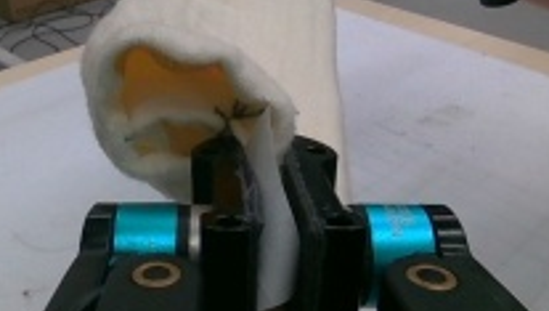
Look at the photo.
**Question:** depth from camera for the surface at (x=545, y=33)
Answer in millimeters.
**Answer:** 2372 mm from the camera.

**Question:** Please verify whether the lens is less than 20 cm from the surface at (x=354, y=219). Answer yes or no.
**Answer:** yes

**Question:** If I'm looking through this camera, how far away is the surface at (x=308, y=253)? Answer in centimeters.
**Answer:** It's about 8.4 cm away.

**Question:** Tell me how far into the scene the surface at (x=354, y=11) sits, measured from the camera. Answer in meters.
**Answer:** The depth is 0.699 m.

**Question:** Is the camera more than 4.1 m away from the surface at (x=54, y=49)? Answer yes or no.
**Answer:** no

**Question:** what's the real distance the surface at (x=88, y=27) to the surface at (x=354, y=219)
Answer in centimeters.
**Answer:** Close to 238.1 cm.

